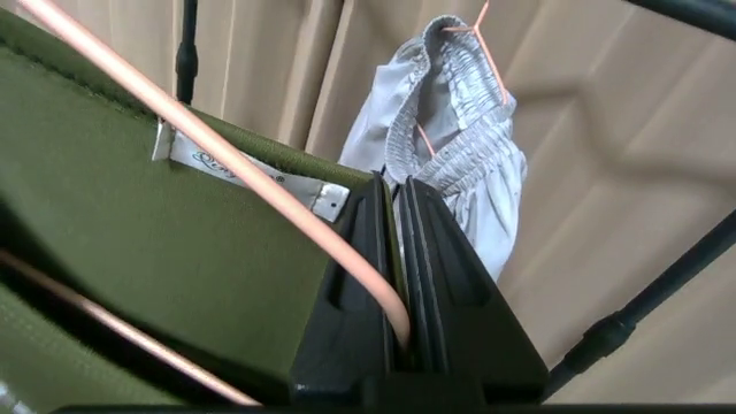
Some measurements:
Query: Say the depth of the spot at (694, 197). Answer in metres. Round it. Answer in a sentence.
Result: The camera sees the spot at (694, 197) at a depth of 0.51 m.
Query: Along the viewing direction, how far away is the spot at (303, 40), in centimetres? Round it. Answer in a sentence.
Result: From where the picture was taken, the spot at (303, 40) is about 62 cm away.
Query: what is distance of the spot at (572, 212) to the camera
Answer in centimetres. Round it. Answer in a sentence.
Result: The spot at (572, 212) is at a depth of 58 cm.
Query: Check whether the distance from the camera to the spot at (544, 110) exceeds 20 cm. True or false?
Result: True
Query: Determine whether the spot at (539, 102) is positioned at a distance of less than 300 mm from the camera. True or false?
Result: False
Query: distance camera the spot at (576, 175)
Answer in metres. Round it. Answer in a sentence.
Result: The z-distance from the camera to the spot at (576, 175) is 0.56 m.
